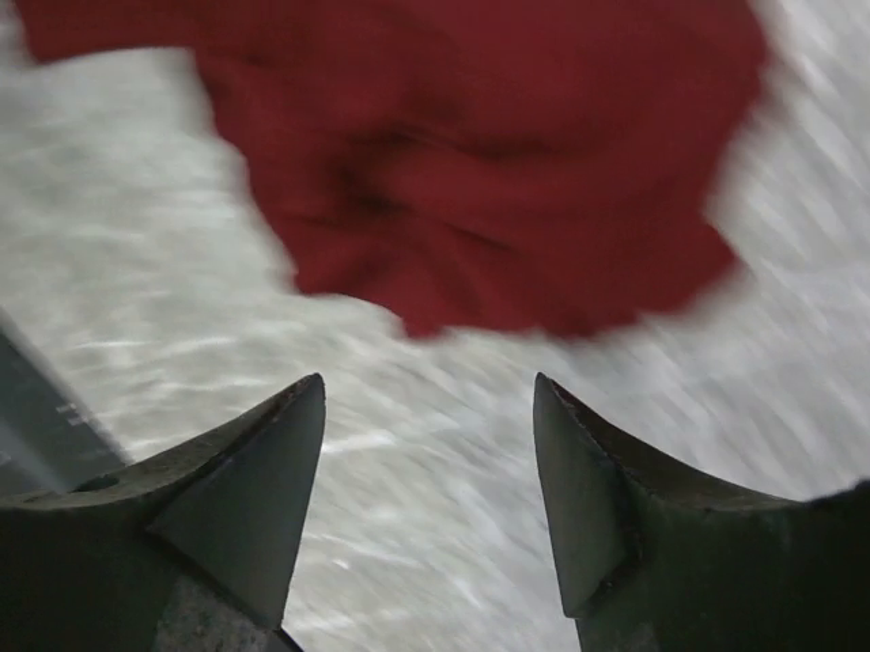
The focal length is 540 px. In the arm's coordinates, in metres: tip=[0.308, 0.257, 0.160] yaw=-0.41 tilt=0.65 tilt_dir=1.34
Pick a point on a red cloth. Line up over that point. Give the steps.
Red cloth: at (484, 163)
Where the gripper would land: (469, 304)
Gap right in the picture ≈ 0.009 m
Gap up in the picture ≈ 0.065 m
Picture right, in the arm's axes = (cos(yaw), sin(yaw)) = (cos(-0.41), sin(-0.41)) = (0.917, -0.399)
Picture up, in the arm's axes = (-sin(yaw), cos(yaw)) = (0.399, 0.917)
Move = gap right × picture right + gap up × picture up = 0.009 × (0.917, -0.399) + 0.065 × (0.399, 0.917) = (0.034, 0.056) m
Target = tip + move = (0.308, 0.257) + (0.034, 0.056) = (0.342, 0.313) m
Length of the move = √(0.034² + 0.056²) = 0.066 m
Already lined up (within 0.02 m)? 0.066 ≥ 0.02, so no
